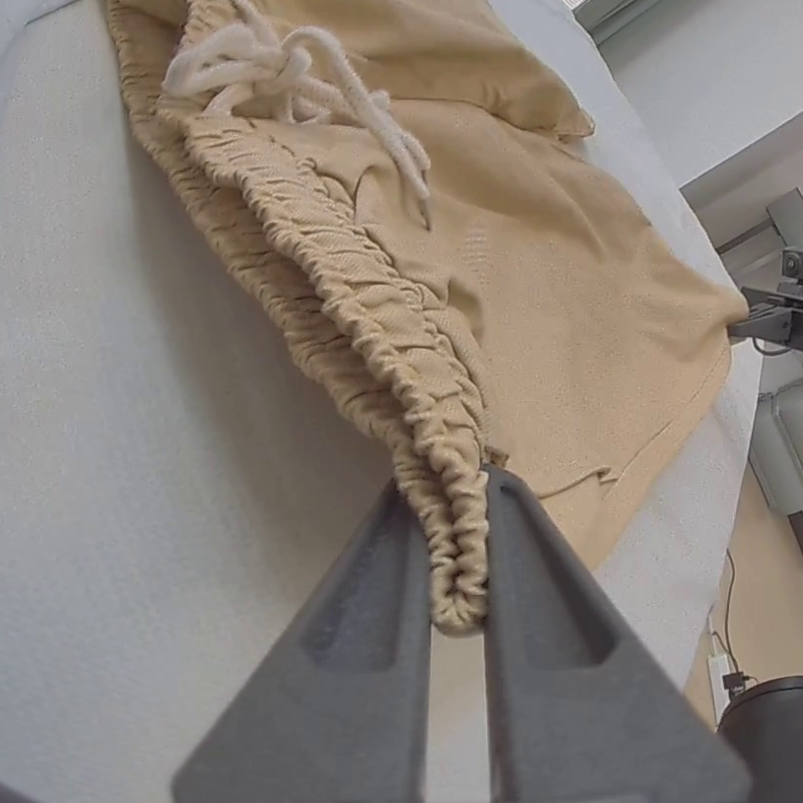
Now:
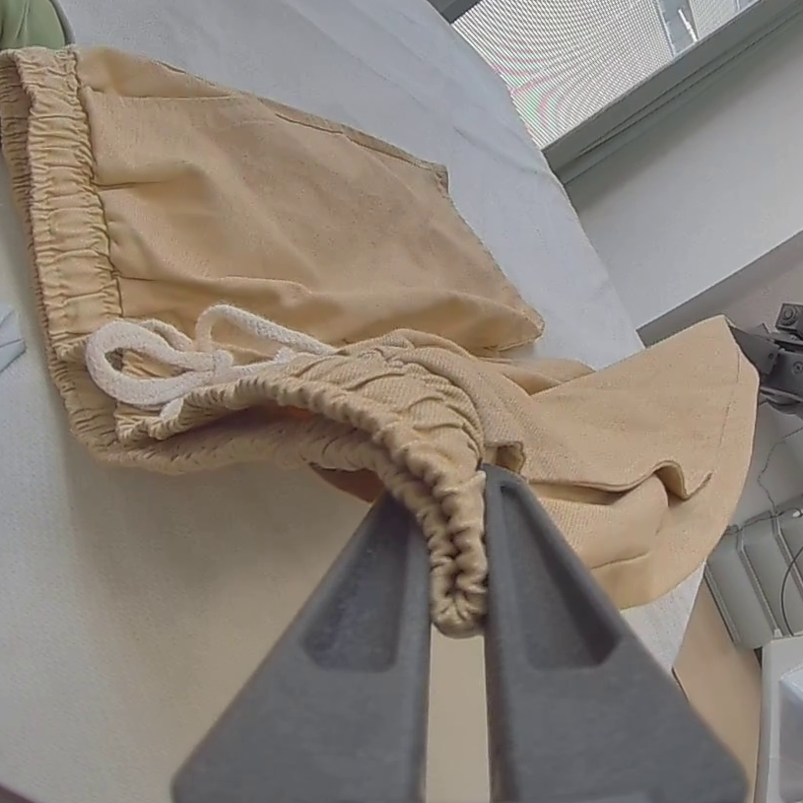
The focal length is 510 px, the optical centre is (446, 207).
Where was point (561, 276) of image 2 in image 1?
[598, 109]
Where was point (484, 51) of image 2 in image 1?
out of view
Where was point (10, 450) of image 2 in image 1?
[63, 74]
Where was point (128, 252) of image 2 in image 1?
out of view
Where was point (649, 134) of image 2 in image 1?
[671, 0]
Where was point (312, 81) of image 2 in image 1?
out of view
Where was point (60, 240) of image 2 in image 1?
out of view
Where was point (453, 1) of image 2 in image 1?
out of view
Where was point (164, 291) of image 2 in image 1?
out of view
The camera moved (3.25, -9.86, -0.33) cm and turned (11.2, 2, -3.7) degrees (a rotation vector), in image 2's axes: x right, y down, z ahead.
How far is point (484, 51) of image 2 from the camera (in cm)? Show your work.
In image 1: out of view, so can't triangulate
Depth by eye: about 175.2 cm
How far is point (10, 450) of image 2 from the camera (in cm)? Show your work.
In image 1: (63, 74)
Lens distortion: too large to triangulate
Depth by eye: about 12.3 cm
